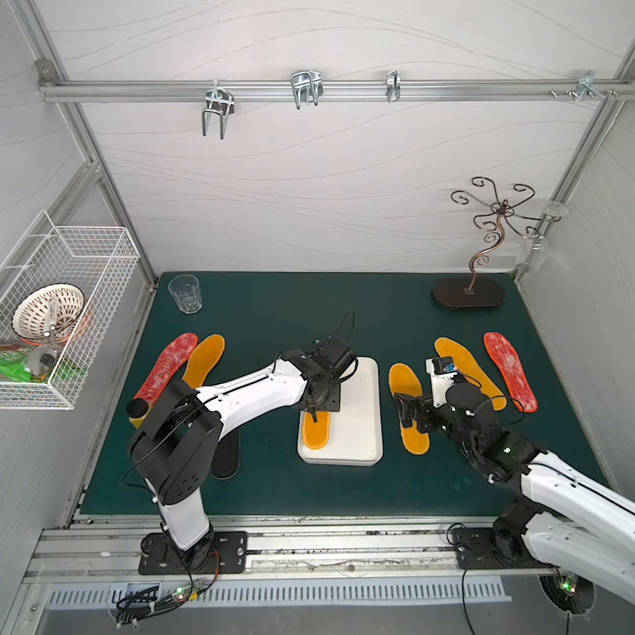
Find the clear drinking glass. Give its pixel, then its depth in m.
(184, 288), 1.159 m
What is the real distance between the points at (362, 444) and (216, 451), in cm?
49.0
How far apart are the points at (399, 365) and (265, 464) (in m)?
0.416
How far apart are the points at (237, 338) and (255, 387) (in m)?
0.547
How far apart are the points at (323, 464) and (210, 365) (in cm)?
38.8
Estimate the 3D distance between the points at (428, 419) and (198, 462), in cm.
45.1
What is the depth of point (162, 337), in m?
1.077
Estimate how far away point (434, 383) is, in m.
0.738
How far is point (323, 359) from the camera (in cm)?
70.9
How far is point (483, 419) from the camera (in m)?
0.608
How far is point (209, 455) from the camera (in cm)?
47.2
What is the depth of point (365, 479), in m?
0.852
